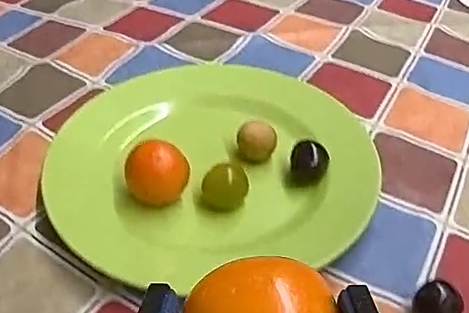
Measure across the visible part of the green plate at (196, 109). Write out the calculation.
True span ≈ 21.7 cm
Edge pixels: (46, 207), (371, 143)
Span in pixels = √((371 - 46)² + (207 - 143)²) = 331 px
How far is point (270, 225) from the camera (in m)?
0.304
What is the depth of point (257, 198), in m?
0.321
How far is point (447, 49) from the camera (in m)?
0.505
